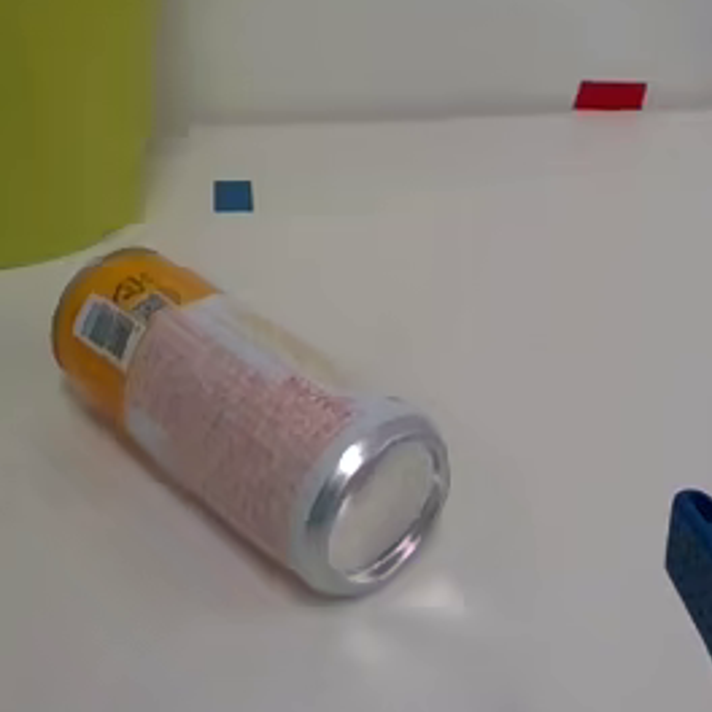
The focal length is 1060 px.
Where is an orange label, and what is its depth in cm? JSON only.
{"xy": [95, 327], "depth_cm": 33.1}
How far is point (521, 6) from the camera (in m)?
0.617
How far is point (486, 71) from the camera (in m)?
0.634
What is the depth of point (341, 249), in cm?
47.9
